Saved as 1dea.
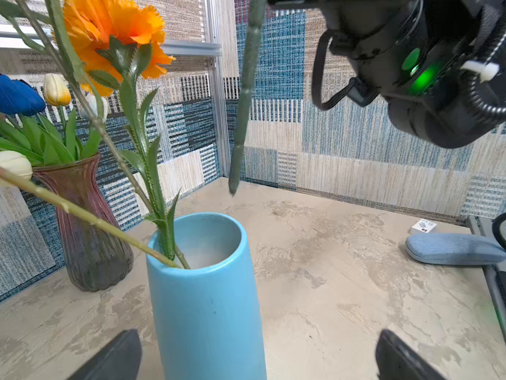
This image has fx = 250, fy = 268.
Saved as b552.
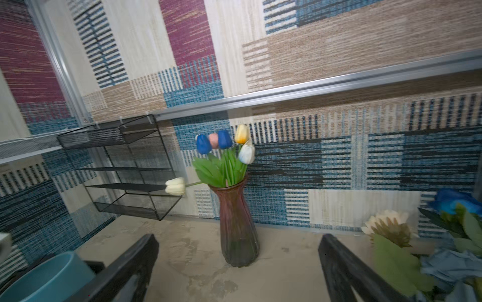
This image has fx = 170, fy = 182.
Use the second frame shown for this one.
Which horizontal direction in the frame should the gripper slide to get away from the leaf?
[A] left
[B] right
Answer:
A
